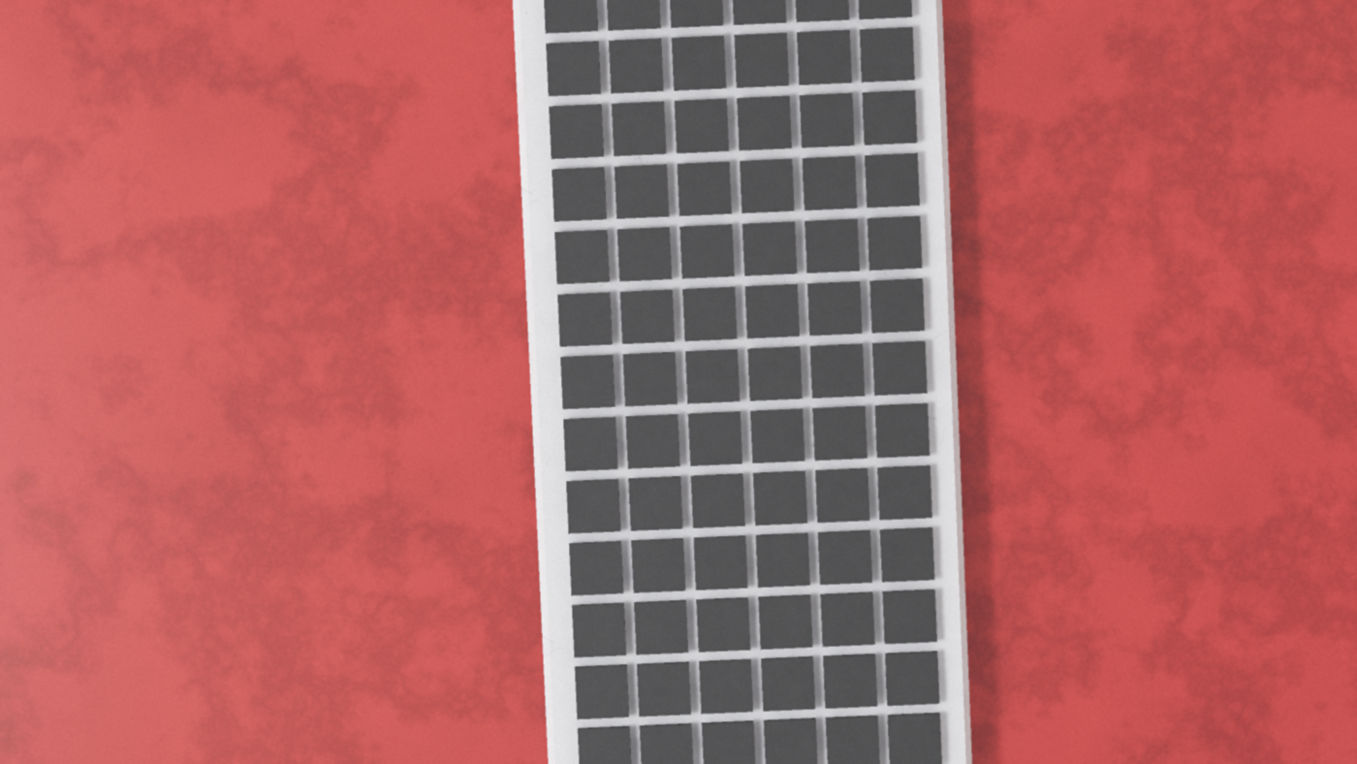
Operator: How far off is the surface at (679, 646) from whoever took this picture?
Options: 0.892 meters | 0.507 meters
Robot: 0.892 meters
Operator: How far off is the surface at (722, 737) from whoever took this picture?
Options: 0.893 meters | 1.735 meters
Robot: 0.893 meters
Operator: How far off is the surface at (1028, 514) from whoever took this picture?
Options: 0.360 meters | 0.227 meters | 0.571 meters | 0.906 meters
Robot: 0.906 meters
Operator: How far off is the surface at (1331, 759) from whoever took this picture?
Options: 0.910 meters | 4.049 meters | 0.431 meters | 1.919 meters
Robot: 0.910 meters
Operator: How far off is the surface at (761, 604) from whoever took this picture?
Options: 0.891 meters | 0.410 meters | 4.202 meters | 1.935 meters
Robot: 0.891 meters
Operator: How far off is the surface at (587, 189) from whoever took this picture?
Options: 0.574 meters | 0.885 meters
Robot: 0.885 meters
Operator: what depth is the surface at (1177, 747) at
Options: 0.910 meters | 0.425 meters
Robot: 0.910 meters
